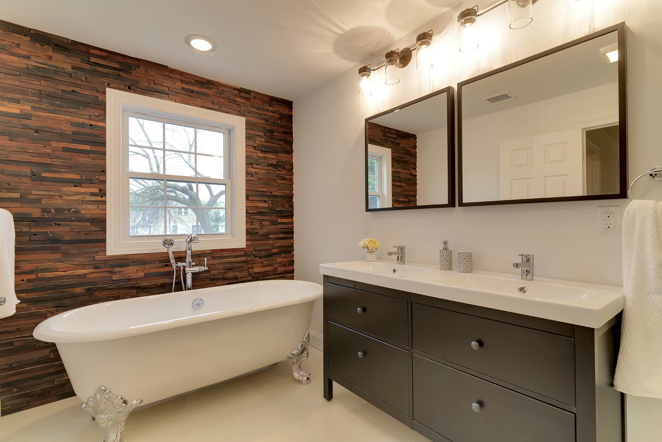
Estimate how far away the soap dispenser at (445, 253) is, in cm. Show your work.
Opposite edges: (445, 240), (445, 270)
True span ≈ 18.1 cm
Span in the image = 270 − 240 = 30 px
Focal length ≈ 320 px
Depth = focal length × true span ÷ span in the image = 320 × 18.1 ÷ 30 = 193.1 cm
